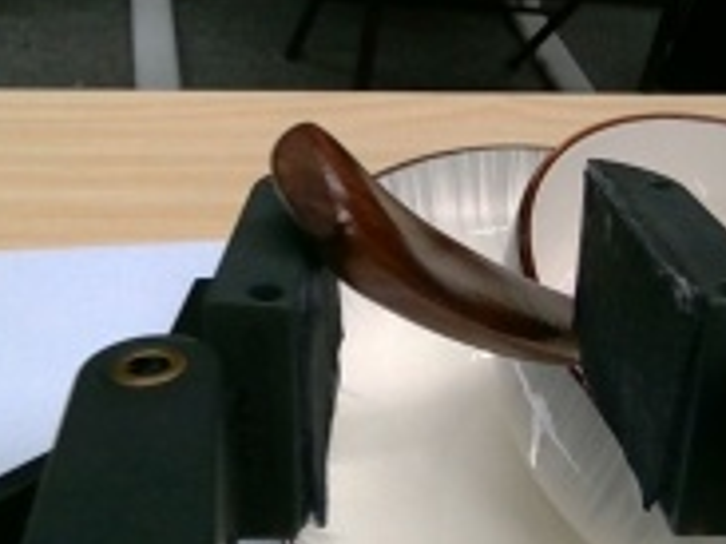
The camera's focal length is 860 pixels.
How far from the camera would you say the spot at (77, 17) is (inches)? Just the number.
58.5
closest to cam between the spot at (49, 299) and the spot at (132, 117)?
spot at (49, 299)
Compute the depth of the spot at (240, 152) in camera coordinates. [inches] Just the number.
12.3
